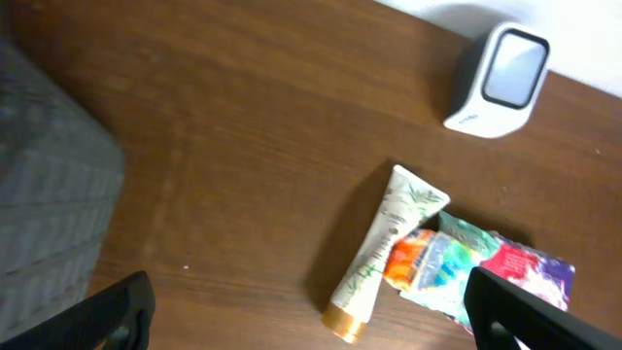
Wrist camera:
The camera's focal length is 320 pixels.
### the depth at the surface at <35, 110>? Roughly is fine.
Around 152 mm.

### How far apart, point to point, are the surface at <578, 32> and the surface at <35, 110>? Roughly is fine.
Around 557 mm.

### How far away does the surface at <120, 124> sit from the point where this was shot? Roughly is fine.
Around 354 mm.

